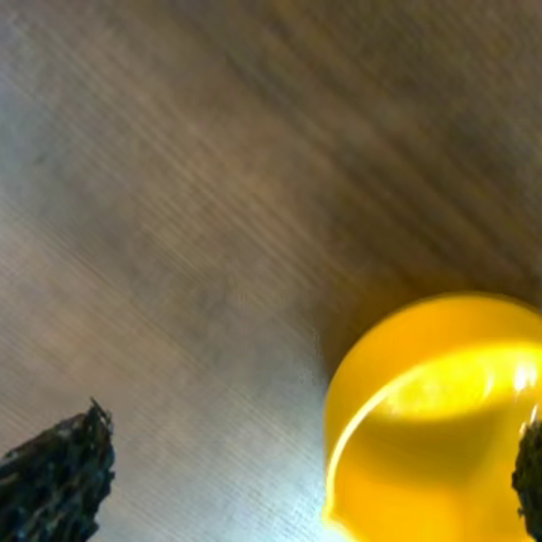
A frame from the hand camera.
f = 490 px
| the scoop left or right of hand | Right |
